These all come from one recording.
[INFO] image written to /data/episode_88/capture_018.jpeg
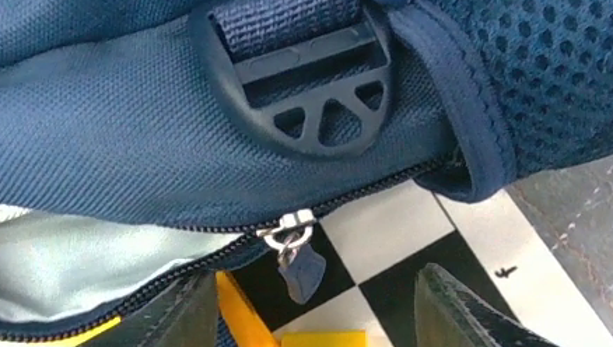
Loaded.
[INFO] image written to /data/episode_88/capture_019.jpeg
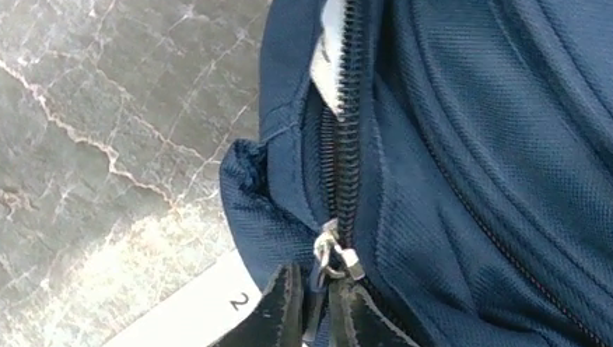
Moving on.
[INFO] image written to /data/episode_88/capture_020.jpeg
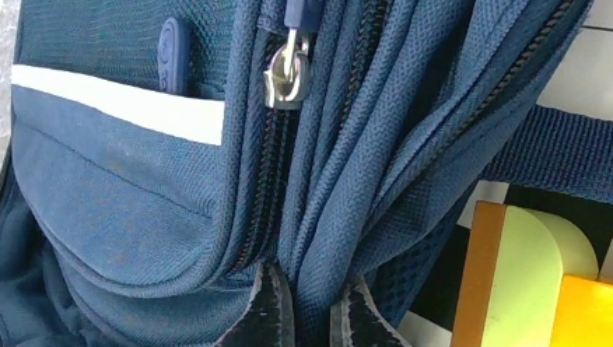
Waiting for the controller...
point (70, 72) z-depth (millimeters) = 244
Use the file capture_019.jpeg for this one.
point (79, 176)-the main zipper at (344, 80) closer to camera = main zipper at (344, 80)
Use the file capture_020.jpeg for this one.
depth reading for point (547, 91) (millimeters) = 200
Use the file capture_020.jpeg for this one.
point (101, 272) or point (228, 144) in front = point (228, 144)
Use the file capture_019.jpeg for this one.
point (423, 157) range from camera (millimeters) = 152
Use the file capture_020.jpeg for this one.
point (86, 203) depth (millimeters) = 212
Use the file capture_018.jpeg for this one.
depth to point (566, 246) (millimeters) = 188
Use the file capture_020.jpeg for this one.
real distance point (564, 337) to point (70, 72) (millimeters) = 203
